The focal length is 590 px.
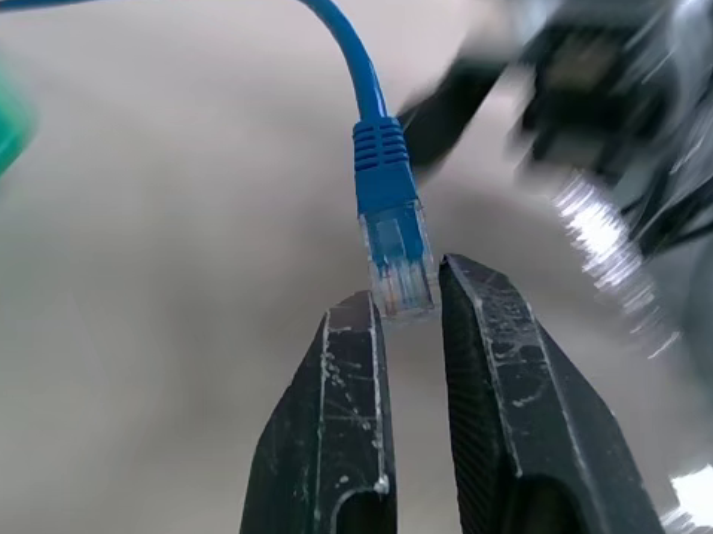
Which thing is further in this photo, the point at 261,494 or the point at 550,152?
the point at 550,152

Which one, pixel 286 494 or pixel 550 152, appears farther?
pixel 550 152

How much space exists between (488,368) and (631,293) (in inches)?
9.35

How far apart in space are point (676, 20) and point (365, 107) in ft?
0.379

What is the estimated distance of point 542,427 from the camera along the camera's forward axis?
0.061m

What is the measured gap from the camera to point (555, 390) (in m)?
0.065

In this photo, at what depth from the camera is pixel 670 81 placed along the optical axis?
17.9 centimetres

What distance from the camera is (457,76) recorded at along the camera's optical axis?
206 millimetres

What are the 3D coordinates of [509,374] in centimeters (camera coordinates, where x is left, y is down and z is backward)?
(-1.7, 1.2, -6.6)

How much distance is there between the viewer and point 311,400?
0.067 meters

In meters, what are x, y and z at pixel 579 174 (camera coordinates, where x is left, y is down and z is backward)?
(-0.080, -0.033, -0.209)

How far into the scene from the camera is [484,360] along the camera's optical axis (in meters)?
0.069

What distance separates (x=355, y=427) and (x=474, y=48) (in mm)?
171

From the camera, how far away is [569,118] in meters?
0.190

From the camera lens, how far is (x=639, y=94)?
0.180 metres

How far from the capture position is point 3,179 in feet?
0.632

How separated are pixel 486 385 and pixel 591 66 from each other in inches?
5.69

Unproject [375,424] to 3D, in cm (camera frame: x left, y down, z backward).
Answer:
(-0.2, 1.7, -6.3)

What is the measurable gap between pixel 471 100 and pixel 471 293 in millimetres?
145

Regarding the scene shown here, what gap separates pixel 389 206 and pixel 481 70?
0.396ft
